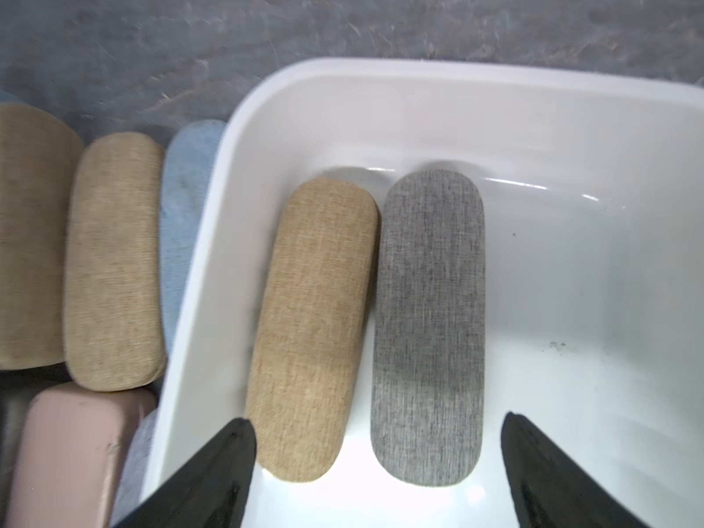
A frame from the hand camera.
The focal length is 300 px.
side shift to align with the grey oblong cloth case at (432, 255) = 27mm to the right
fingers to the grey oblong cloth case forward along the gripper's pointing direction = 80mm
